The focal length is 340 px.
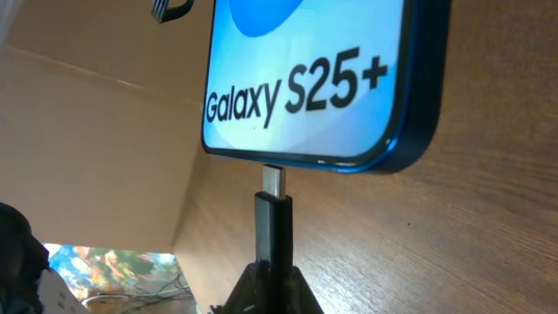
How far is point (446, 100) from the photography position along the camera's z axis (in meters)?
0.30

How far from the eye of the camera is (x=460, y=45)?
300 millimetres

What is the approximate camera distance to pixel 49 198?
733mm

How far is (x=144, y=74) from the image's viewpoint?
0.77 metres

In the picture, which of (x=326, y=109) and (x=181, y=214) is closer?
(x=326, y=109)

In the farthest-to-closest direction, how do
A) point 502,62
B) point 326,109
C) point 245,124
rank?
point 502,62, point 245,124, point 326,109

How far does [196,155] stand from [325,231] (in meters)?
0.54

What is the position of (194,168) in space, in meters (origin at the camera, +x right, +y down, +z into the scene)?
(-0.212, 0.030, 0.853)

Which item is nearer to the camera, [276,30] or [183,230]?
[276,30]

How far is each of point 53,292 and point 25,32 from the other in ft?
2.04

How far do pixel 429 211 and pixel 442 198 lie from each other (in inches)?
0.65

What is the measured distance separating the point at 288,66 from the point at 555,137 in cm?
24.4

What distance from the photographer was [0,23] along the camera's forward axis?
198 mm

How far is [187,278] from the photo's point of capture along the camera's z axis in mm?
741

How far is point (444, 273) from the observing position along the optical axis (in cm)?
27.0

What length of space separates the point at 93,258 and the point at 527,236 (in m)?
1.45

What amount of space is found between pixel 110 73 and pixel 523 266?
78.6 centimetres

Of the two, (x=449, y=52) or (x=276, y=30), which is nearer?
(x=276, y=30)

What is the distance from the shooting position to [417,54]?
0.05m

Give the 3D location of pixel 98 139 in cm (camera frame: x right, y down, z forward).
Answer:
(-40.6, -3.8, 75.4)

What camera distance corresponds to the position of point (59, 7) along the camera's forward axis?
678 mm

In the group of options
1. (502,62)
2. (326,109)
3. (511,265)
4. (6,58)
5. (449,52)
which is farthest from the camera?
(6,58)

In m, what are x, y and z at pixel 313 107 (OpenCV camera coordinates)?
(0.006, -0.009, 0.060)
